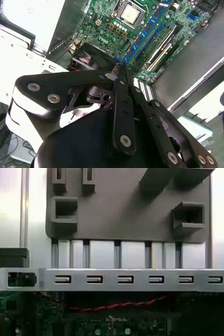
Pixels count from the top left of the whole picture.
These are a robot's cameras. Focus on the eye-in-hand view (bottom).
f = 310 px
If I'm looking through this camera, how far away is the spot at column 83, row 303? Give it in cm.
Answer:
About 37.3 cm.
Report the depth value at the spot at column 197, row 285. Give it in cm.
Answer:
The spot at column 197, row 285 sits about 23.3 cm away.
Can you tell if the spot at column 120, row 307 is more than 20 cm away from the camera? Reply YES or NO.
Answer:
YES
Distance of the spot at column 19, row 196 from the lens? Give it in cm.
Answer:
39.2 cm from the camera.
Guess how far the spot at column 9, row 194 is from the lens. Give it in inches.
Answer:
I'd estimate 15.4 in.
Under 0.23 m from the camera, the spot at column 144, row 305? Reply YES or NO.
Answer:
NO
